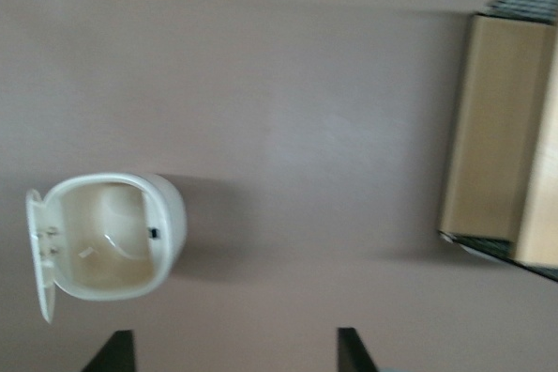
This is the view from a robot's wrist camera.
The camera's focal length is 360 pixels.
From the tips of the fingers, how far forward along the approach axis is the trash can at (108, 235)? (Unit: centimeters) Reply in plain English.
Ignoring sideways offset, the trash can at (108, 235) is ahead of the fingertips along the gripper's axis by 30.2 centimeters.
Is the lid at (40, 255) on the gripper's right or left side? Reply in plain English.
Relative to the gripper, the lid at (40, 255) is on the left.
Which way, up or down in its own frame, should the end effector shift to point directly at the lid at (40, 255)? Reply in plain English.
In the gripper's frame, pointing straight at the lid at (40, 255) requires the gripper to move down.
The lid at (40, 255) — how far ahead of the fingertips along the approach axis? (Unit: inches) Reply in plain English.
In the gripper's forward direction, the gap from the tips to the lid at (40, 255) measures 8.1 inches.
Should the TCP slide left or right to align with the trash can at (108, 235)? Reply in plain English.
To reach the trash can at (108, 235), the hand has to go left.
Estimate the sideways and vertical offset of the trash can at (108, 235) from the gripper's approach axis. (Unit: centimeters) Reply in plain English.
To center the trash can at (108, 235) on the tool axis, the gripper moves 18.8 centimeters left and 2.7 centimeters down.
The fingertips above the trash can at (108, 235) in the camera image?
No.
